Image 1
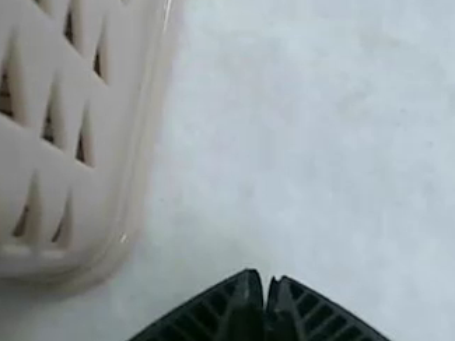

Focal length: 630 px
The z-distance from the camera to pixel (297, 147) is 14.1cm.
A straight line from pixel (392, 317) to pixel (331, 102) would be 5.0cm long.
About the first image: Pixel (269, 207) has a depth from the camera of 13.9cm.
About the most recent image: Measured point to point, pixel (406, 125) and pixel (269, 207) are 3.6cm apart.
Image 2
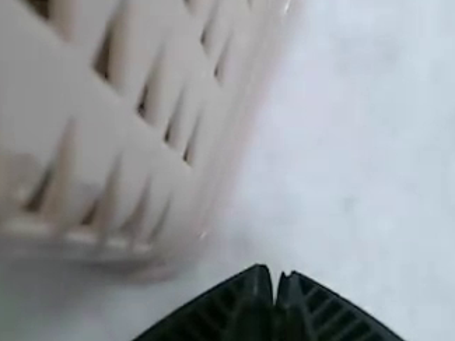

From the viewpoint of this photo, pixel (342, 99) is 14.6cm away.
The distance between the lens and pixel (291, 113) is 14.6cm.
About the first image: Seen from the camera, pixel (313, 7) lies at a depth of 14.5cm.
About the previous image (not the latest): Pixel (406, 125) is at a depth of 13.9cm.
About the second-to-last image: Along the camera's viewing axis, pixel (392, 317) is 13.3cm out.
